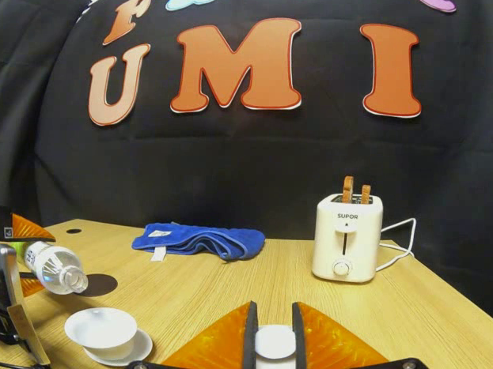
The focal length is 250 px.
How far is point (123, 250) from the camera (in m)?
0.572
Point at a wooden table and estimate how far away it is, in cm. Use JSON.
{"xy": [434, 329], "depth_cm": 23.8}
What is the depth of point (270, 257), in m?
0.580
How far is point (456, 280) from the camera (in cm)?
52.9
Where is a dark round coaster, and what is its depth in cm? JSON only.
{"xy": [101, 285], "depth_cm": 37.1}
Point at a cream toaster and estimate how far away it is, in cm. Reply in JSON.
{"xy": [346, 246], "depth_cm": 40.6}
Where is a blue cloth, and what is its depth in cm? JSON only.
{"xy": [198, 240], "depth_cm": 59.9}
